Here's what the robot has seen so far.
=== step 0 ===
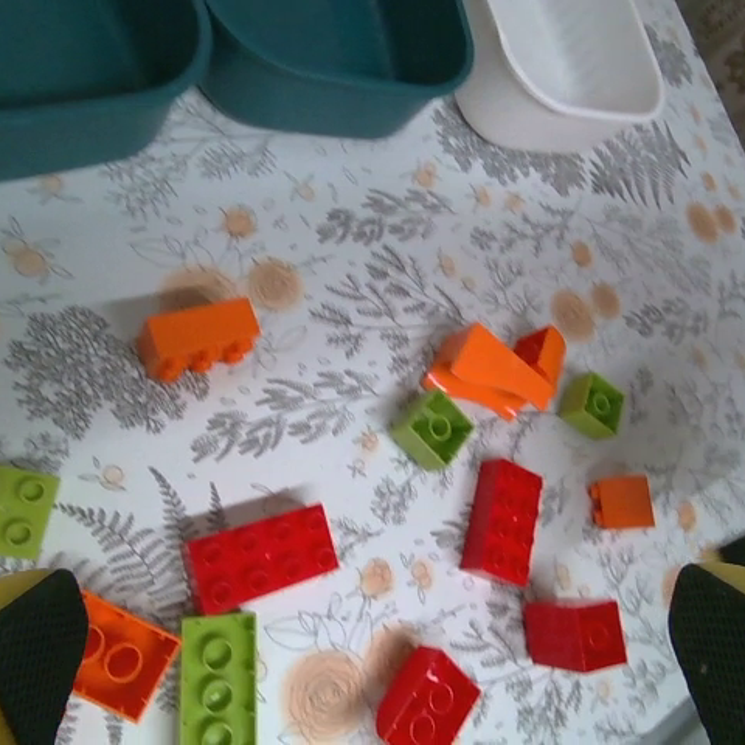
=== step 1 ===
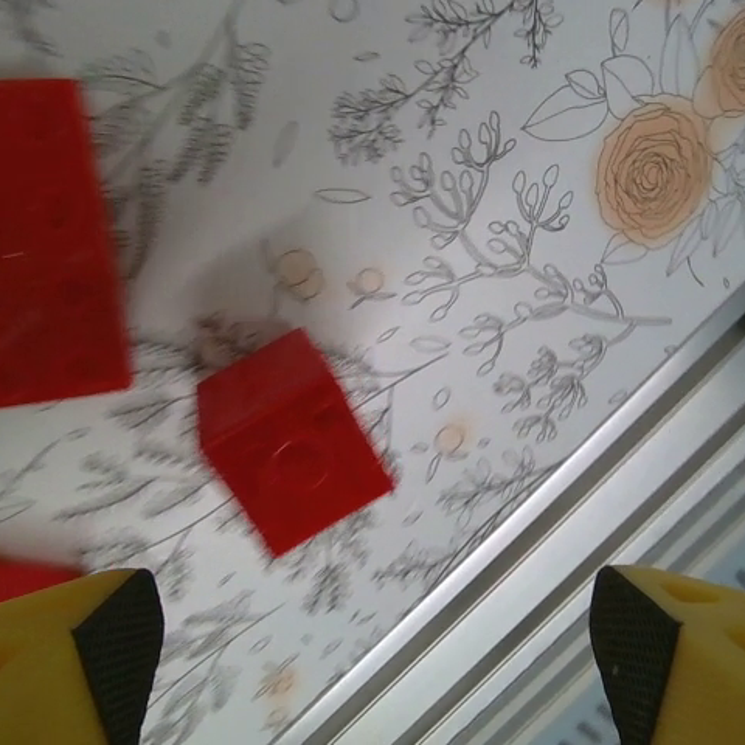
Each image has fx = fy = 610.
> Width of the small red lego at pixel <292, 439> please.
I'd put it at 0.030 m.
